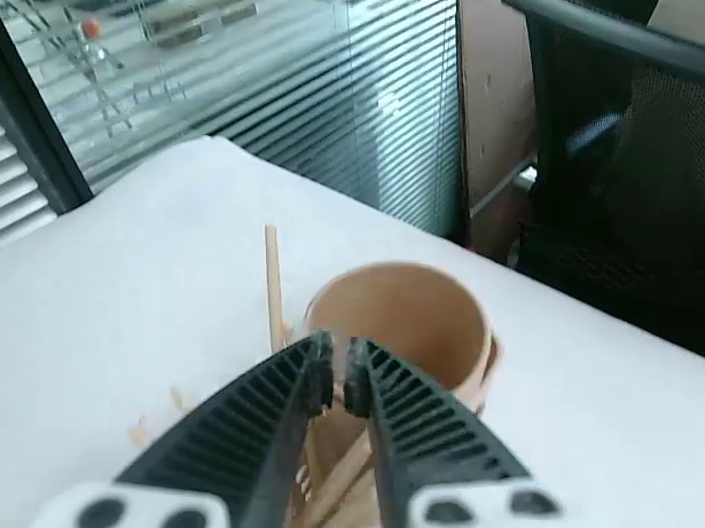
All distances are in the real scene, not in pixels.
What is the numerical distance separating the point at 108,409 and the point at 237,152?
1.211 feet

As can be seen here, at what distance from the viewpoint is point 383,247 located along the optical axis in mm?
549

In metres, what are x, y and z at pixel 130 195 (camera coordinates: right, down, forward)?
(-0.274, -0.085, 0.637)

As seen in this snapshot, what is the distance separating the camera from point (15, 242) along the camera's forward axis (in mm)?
591

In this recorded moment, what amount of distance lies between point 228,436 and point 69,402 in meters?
0.420

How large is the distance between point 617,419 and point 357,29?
704mm

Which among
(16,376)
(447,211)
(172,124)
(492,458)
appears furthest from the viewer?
(447,211)

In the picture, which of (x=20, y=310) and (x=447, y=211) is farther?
(x=447, y=211)

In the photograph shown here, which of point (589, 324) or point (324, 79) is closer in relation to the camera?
point (589, 324)

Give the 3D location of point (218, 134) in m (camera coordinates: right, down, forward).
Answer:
(-0.197, -0.191, 0.760)

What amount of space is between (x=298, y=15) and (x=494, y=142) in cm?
49.0

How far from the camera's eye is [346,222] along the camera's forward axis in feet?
1.895

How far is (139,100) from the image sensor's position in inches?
25.64

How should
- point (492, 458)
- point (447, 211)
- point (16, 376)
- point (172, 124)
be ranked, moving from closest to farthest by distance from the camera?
1. point (492, 458)
2. point (16, 376)
3. point (172, 124)
4. point (447, 211)

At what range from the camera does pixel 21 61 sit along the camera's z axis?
0.475 metres

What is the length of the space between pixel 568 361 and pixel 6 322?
0.530m

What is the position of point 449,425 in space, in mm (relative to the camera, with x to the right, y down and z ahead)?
(18, 31, 99)

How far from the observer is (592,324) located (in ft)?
1.578

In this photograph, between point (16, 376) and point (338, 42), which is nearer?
point (16, 376)

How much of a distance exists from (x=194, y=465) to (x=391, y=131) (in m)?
1.009

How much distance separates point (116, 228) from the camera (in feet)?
1.955

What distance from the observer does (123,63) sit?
617 mm

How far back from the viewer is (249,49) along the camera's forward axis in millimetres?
734
